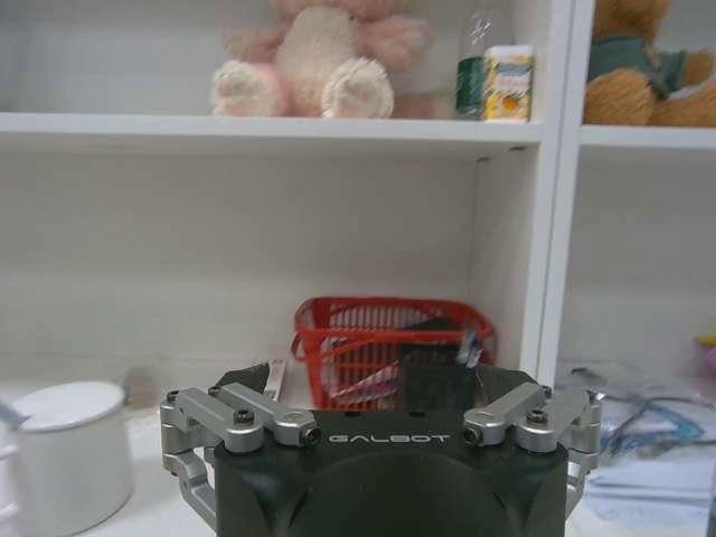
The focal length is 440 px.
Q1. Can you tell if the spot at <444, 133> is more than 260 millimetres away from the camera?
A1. Yes.

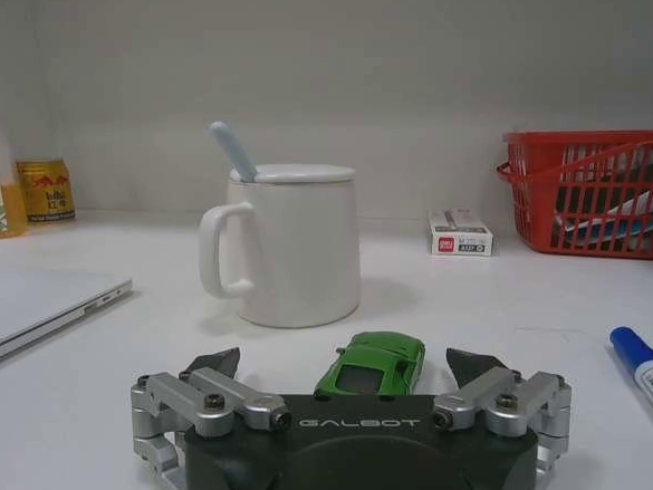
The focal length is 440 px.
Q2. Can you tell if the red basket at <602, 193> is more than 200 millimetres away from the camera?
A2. Yes.

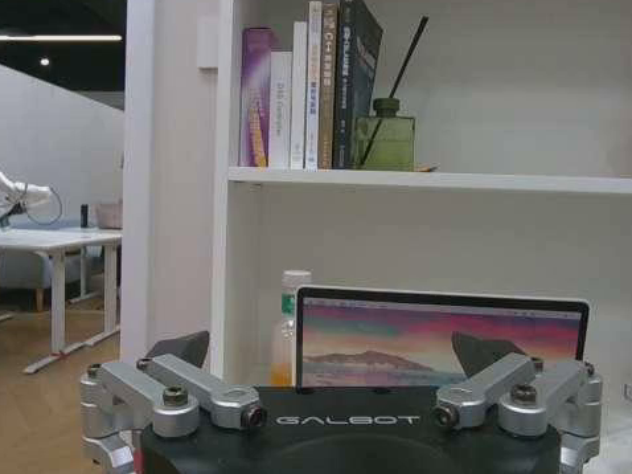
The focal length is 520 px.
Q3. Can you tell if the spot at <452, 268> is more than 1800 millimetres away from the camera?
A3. No.

